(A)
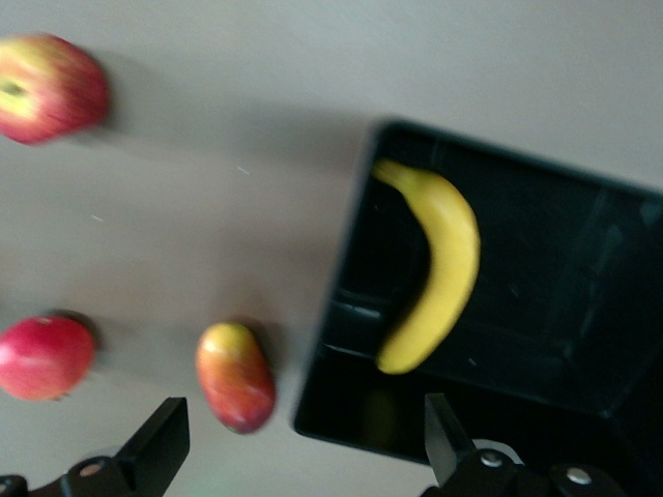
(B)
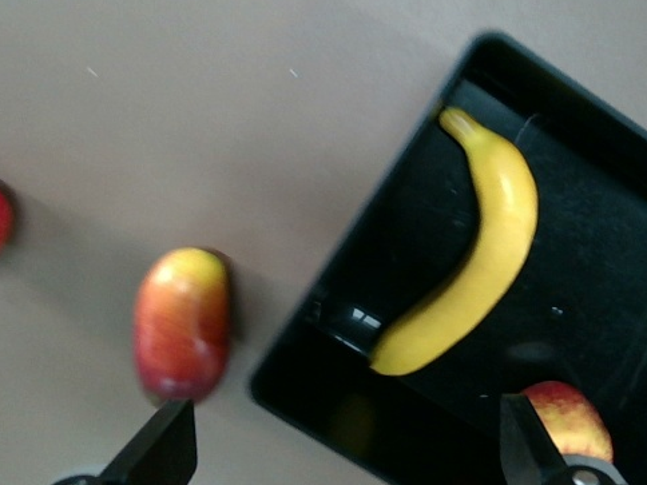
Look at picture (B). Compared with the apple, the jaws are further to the left in the image.
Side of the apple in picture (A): left.
